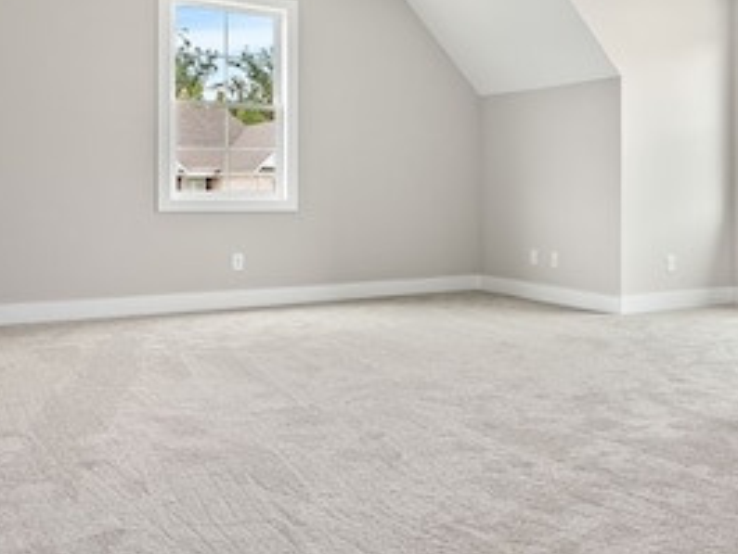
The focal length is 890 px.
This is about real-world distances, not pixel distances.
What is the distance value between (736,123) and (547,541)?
577 cm

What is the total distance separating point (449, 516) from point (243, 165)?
5.34m

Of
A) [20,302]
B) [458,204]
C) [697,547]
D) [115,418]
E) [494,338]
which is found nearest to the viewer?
[697,547]

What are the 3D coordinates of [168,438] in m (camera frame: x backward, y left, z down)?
(-3.69, 0.73, 0.61)

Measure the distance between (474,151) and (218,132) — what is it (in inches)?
92.7

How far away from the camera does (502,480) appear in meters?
2.92

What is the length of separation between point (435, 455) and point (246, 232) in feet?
14.9

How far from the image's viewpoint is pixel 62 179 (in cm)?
690

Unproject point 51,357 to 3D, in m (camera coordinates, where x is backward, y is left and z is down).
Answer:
(-5.46, 1.69, 0.43)

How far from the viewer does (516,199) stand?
26.0 ft

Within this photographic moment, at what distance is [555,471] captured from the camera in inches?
117

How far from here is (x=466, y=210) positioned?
27.5 feet

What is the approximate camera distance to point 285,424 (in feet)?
12.6

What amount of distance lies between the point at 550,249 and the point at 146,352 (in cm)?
346

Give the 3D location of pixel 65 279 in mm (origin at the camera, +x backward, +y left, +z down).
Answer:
(-6943, 2070, -4)

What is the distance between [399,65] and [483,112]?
94 centimetres

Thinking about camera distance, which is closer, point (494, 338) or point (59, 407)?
point (59, 407)

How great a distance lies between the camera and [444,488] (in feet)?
9.49

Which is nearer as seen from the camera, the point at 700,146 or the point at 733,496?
the point at 733,496

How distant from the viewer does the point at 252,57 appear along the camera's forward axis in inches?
297

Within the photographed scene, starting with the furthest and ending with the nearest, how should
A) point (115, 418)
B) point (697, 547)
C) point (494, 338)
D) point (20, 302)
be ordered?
1. point (20, 302)
2. point (494, 338)
3. point (115, 418)
4. point (697, 547)

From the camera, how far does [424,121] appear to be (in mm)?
8169

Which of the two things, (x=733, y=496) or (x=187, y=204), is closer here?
(x=733, y=496)
